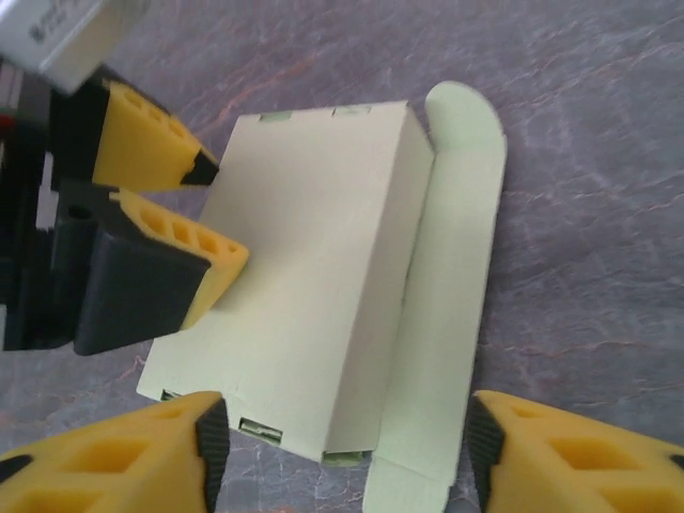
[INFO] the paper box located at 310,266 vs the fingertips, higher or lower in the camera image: Higher.
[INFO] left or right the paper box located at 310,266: Left.
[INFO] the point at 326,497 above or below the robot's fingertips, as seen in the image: Below.
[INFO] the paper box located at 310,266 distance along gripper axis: 8.5 cm.
